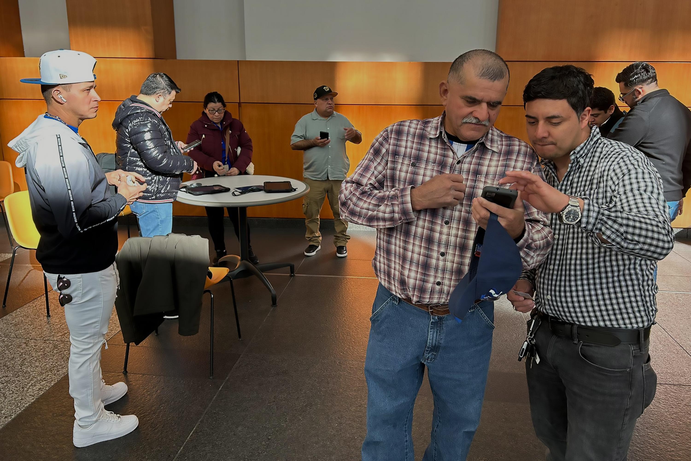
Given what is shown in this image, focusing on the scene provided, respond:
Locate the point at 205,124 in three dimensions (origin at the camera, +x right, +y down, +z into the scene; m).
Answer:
(-1.44, -1.09, 4.98)

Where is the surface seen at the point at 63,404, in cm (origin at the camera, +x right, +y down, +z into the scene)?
(-158, 98, 271)

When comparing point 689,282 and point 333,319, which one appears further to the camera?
point 689,282

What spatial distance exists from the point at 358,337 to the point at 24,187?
569 centimetres

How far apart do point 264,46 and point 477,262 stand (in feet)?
19.1

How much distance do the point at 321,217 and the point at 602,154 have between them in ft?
17.4

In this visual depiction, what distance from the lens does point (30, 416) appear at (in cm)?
259

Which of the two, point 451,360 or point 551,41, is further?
point 551,41

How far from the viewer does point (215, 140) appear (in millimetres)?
5000

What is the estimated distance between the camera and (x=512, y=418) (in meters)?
2.60

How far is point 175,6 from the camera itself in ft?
21.7

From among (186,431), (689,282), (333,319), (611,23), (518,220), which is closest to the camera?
(518,220)

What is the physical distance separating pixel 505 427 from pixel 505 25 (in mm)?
4890

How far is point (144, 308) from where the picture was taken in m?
2.68

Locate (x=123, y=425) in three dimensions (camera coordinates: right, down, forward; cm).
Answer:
(-112, 99, 244)

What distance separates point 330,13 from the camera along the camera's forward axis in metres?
6.32

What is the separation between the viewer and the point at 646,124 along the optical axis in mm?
3154

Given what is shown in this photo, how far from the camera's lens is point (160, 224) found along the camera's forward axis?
139 inches

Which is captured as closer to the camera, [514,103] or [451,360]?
[451,360]

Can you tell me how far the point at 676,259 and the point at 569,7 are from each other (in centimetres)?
311

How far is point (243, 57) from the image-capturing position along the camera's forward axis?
6.67 metres

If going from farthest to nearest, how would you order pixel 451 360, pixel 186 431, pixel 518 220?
pixel 186 431
pixel 451 360
pixel 518 220

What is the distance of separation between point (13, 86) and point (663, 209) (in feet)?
25.3
